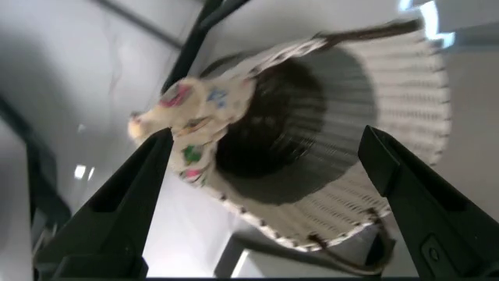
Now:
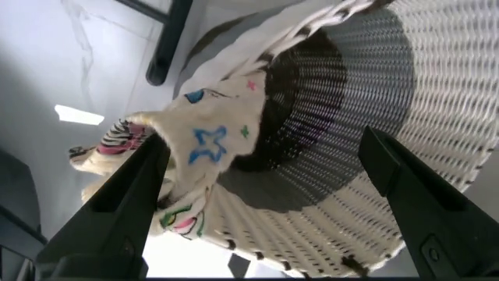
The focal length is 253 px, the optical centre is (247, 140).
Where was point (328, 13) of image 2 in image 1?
[296, 48]
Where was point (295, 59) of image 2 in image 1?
[286, 91]
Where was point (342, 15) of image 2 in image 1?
[304, 50]
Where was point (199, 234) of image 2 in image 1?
[203, 183]
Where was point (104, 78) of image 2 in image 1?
[127, 91]
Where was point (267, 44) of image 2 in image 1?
[255, 64]
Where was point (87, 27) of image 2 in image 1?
[121, 50]
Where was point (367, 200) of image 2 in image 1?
[335, 201]
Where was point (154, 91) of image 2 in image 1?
hidden
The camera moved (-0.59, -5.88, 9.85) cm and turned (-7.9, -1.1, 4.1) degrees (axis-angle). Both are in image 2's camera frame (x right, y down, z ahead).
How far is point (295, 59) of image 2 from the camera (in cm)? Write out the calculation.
Match in image 1: (286, 91)
Lens distortion: small
With the camera's turn undone = (286, 91) rotated by (7.9, 1.1, -4.1) degrees = (288, 50)
Shift in y = 50 - 59 = -9 px, too small to triangulate
Depth ≈ 60.8 cm
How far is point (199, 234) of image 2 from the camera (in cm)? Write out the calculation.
Match in image 1: (203, 183)
Lens distortion: small
With the camera's turn undone = (203, 183) rotated by (7.9, 1.1, -4.1) degrees = (210, 150)
Shift in y = 150 - 234 = -84 px
Pixels from centre = 150 - 140 = 10 px
Depth = (focal length * move down - pixels from centre * move ahead) / shift = (253 * (-5.88) - 10 * 9.85) / (-84) = (-1487.64 - 98.5) / (-84) = -1586.14 / (-84) = 18.9 cm
